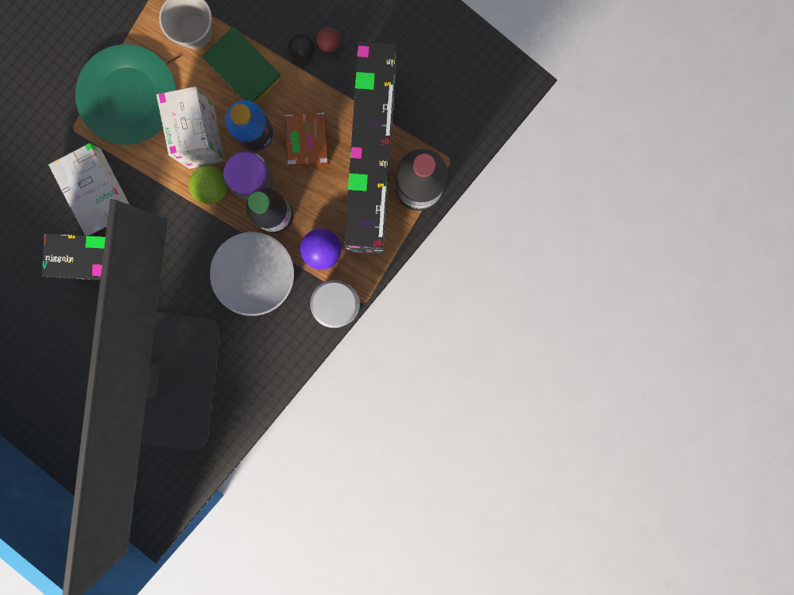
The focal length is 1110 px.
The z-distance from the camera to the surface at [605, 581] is 2.51 m.
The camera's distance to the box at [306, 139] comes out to 1.79 m.
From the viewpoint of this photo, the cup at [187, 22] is 1.82 m away.
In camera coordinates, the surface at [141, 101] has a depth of 1.82 m.
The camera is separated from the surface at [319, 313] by 1.71 m.
